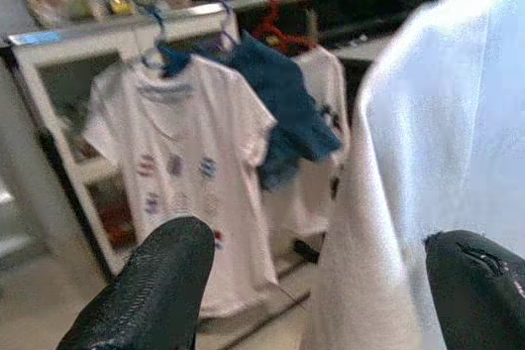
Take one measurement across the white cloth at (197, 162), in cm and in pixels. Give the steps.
Actual size ≈ 58.7 cm
Opposite edges: (150, 71), (264, 290)
Size in pixels = √((264 − 150)² + (290 − 71)²) = 247 px
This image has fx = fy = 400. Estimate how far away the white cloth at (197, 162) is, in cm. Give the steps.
Depth = focal length × actual size / size in pixels = 400 × 58.7 / 247 = 95.1 cm
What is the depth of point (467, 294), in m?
0.081
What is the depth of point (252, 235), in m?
1.000
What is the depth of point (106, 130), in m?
0.937
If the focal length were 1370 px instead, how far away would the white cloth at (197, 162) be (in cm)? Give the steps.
Depth = focal length × actual size / size in pixels = 1370 × 58.7 / 247 = 325.6 cm
